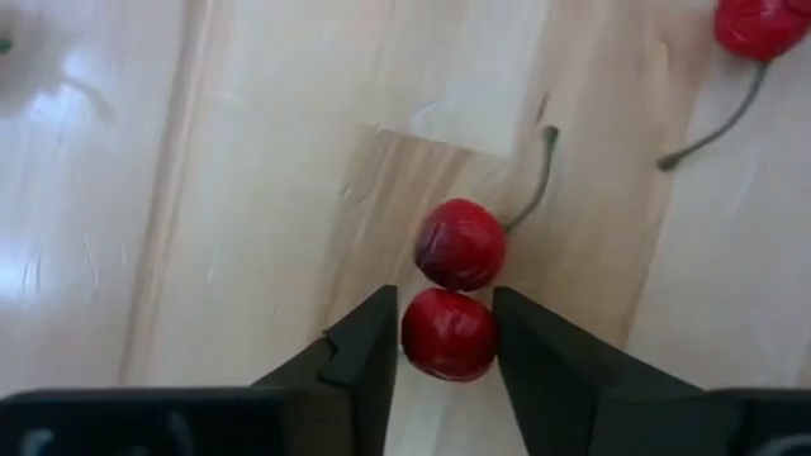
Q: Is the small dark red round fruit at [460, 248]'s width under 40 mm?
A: yes
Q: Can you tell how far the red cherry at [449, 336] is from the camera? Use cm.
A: The depth is 9.4 cm.
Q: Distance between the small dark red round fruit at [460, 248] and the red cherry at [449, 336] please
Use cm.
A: roughly 2.0 cm
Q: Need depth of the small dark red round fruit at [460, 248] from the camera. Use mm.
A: About 96 mm from the camera.
